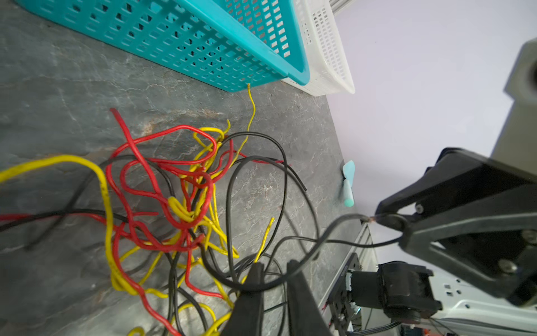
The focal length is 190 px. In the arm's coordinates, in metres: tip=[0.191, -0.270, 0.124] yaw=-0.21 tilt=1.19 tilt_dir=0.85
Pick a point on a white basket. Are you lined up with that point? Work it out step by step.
White basket: at (331, 79)
Where the gripper would land, going straight down: (171, 273)
Gap right in the picture ≈ 0.205 m
Gap up in the picture ≈ 0.325 m
Picture right, in the arm's axes = (cos(yaw), sin(yaw)) = (cos(-0.21), sin(-0.21)) = (0.978, -0.208)
Picture up, in the arm's axes = (-sin(yaw), cos(yaw)) = (0.208, 0.978)
Move = gap right × picture right + gap up × picture up = 0.205 × (0.978, -0.208) + 0.325 × (0.208, 0.978) = (0.268, 0.275) m
New position = tip + move = (0.191, -0.270) + (0.268, 0.275) = (0.459, 0.005) m
Distance to move = √(0.268² + 0.275²) = 0.384 m
Lined up (within 0.02 m)? 0.384 ≥ 0.02, so no
